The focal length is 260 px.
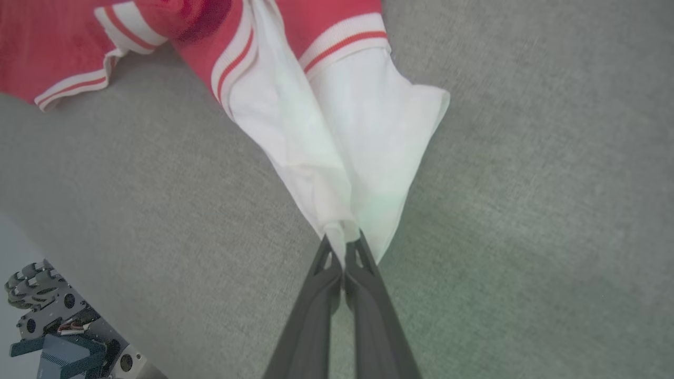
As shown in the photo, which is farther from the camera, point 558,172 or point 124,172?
point 124,172

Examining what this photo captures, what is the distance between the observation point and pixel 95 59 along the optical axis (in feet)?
0.587

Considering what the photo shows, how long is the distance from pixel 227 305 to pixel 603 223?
7.91 inches

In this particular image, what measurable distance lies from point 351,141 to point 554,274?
116 mm

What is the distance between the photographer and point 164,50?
0.569 ft

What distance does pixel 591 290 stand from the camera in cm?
11.8

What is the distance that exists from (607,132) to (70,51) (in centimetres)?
34.5

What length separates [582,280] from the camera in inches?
4.68

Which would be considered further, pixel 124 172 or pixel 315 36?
pixel 124 172

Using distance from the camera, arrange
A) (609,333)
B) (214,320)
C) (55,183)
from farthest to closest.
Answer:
(55,183), (214,320), (609,333)

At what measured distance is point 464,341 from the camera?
12.7 cm

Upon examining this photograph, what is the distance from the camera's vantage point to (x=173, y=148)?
0.543ft

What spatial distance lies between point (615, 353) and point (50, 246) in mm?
355

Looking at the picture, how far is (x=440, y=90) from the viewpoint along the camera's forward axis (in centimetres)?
13.7

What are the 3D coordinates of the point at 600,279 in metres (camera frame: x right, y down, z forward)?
(0.124, 0.043, 0.117)

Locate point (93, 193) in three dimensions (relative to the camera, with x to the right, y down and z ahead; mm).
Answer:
(-171, 3, 179)

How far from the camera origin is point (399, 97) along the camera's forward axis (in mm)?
131

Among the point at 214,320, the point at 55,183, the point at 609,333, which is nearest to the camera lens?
the point at 609,333

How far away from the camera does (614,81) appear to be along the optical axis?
0.415 feet

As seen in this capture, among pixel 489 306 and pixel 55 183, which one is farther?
pixel 55 183

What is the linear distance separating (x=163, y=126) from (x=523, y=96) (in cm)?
21.2

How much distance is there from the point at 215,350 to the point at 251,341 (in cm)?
2.5

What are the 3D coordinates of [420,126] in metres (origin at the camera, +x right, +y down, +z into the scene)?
(0.042, -0.031, 0.128)
